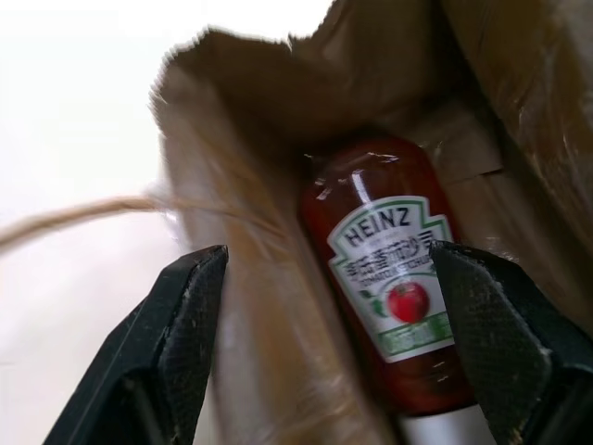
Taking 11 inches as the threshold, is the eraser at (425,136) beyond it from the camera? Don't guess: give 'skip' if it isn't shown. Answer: skip
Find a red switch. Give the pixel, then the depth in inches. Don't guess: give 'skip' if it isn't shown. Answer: skip
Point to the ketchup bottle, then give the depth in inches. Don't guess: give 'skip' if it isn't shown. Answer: (394,287), 4.6 inches
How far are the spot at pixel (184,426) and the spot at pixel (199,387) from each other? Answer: 0.3 inches.
